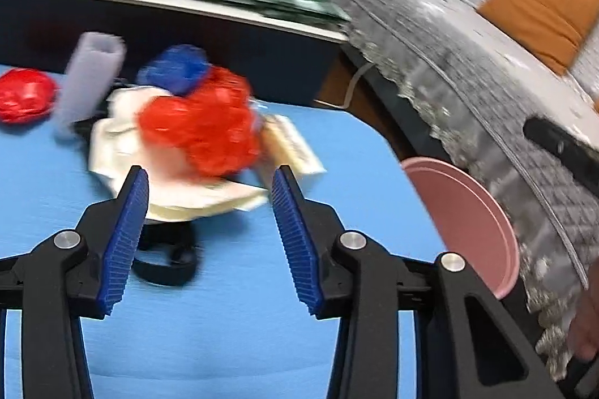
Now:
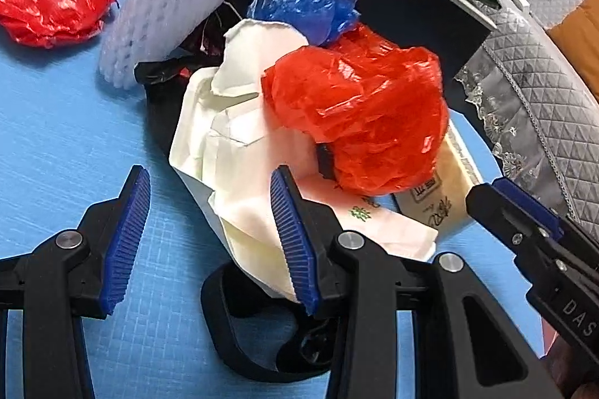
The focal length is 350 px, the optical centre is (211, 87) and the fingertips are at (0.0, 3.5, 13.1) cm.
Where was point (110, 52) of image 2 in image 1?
[60, 119]
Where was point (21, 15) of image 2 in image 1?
[4, 106]
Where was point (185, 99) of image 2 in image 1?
[93, 137]
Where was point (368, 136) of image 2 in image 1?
[199, 138]
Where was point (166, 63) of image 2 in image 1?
[90, 120]
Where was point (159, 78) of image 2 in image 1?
[88, 129]
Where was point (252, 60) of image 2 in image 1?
[127, 110]
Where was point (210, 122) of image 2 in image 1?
[111, 146]
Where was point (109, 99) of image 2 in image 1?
[62, 147]
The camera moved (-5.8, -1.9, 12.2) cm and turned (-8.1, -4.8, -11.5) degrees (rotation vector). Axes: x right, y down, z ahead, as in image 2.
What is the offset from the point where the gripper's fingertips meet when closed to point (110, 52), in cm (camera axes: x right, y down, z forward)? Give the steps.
Match in image 1: (60, 119)
Lens distortion: too large to triangulate
Depth ≈ 16.8 cm
Right of the camera ≈ -5.0 cm
Down from the camera ≈ -1.7 cm
Offset = (right, down, depth) - fingertips = (-5.0, -1.7, 16.8) - (0.0, 3.5, 13.1) = (-5.0, -5.2, 3.7) cm
Between the fingers? no
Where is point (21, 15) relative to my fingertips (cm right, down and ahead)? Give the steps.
Match in image 1: (4, 106)
Lens distortion: too large to triangulate
Depth ≈ 16.3 cm
Right of the camera ≈ -10.1 cm
Down from the camera ≈ -3.8 cm
Offset = (right, down, depth) - fingertips = (-10.1, -3.8, 16.3) - (0.0, 3.5, 13.1) = (-10.1, -7.3, 3.2) cm
Between the fingers? no
